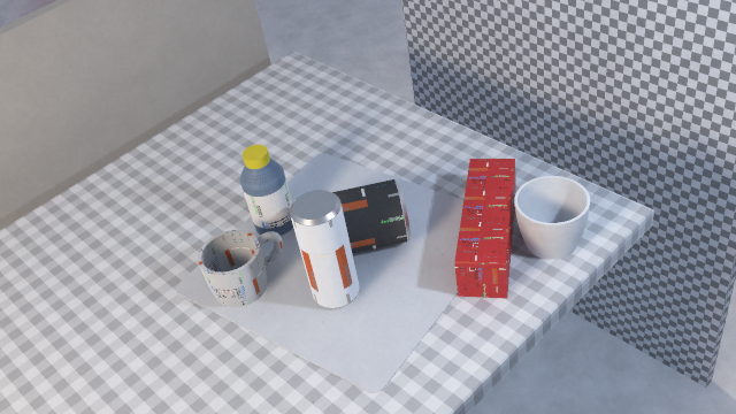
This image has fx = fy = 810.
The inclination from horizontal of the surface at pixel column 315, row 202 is 0°.
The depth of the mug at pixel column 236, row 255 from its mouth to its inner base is 5.5cm.
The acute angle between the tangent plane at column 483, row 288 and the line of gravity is 0°.
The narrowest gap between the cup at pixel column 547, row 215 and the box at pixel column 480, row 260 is 0.5cm.
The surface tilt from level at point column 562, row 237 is 82°.
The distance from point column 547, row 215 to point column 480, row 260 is 13.9cm.
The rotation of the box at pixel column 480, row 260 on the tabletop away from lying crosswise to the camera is 79°.
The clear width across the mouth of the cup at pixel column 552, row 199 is 7.4cm.
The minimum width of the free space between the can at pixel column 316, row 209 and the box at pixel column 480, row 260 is 10.9cm.
